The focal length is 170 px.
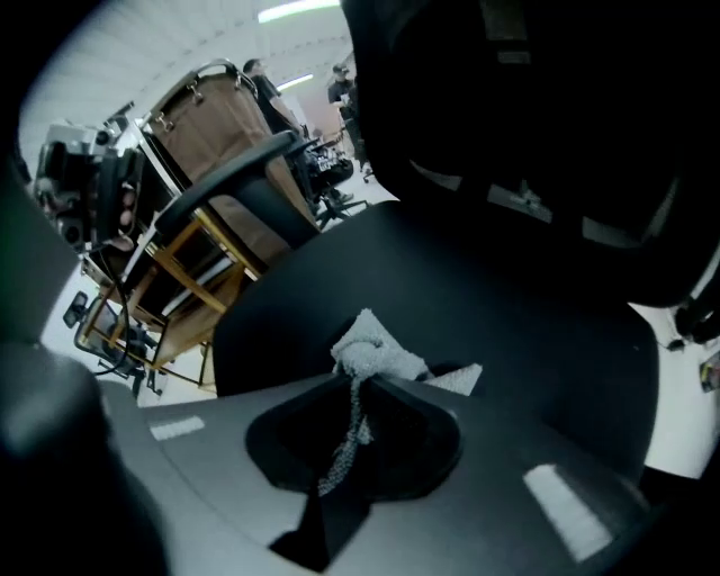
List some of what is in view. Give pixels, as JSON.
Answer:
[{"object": "wooden cart", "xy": [203, 124]}, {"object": "grey-white cloth", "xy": [371, 353]}, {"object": "seat", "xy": [507, 325]}]

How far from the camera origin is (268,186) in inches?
9.09

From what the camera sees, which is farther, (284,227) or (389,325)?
(284,227)

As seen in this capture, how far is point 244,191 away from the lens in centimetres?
21.0

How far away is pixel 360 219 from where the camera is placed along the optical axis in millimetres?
297

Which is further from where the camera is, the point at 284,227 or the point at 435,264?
the point at 284,227

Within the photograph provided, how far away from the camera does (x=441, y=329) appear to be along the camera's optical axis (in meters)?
0.149

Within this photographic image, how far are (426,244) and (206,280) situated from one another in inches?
32.47

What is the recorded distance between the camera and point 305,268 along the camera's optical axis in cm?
25.0

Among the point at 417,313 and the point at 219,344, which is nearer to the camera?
the point at 417,313

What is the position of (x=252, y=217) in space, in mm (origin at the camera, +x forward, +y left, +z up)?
(531, 392, 258)

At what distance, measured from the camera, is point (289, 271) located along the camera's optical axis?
0.255m

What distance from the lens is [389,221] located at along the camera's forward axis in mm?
277

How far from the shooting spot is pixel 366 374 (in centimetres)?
9.8

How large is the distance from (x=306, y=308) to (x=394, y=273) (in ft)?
0.383

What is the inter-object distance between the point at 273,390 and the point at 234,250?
0.603m

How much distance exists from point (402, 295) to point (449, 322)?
0.057m

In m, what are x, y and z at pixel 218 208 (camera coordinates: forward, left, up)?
(0.441, 0.474, 0.268)
